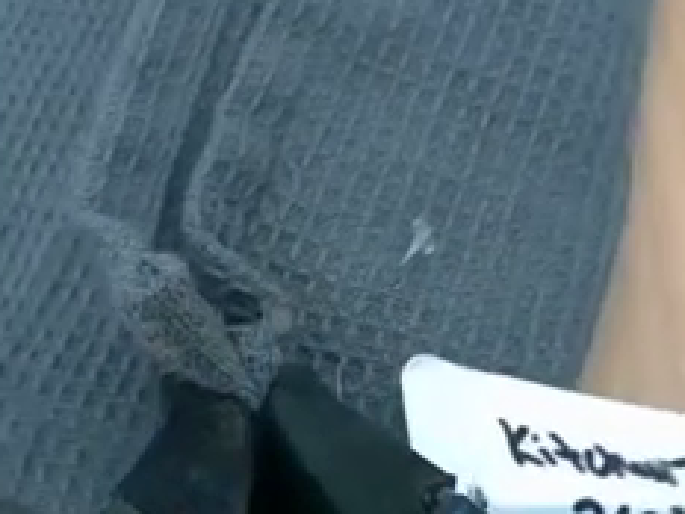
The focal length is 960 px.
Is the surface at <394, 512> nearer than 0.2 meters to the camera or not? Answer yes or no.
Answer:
yes
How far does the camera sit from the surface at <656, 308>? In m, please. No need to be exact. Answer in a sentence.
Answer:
The surface at <656, 308> lies at roughly 0.15 meters from the camera.
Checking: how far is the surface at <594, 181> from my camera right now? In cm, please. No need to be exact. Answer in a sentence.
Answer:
Along the camera's viewing axis, the surface at <594, 181> is 15 centimeters out.
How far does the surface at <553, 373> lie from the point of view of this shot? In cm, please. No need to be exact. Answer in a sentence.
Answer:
The surface at <553, 373> appears at a camera distance of 14 centimeters.
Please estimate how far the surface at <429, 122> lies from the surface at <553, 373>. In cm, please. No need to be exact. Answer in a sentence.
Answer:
The surface at <429, 122> and the surface at <553, 373> sit about 4 centimeters from each other.
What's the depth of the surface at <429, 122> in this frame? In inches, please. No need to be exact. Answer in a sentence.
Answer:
Seen from the camera, the surface at <429, 122> lies at a depth of 6 inches.
